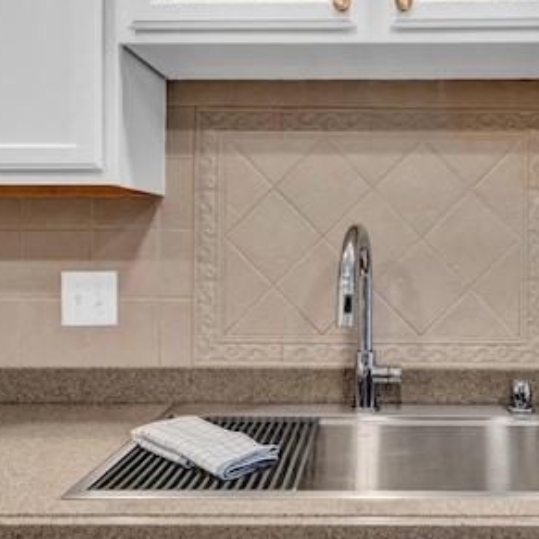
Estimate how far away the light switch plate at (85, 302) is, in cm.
161.2
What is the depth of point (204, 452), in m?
1.215
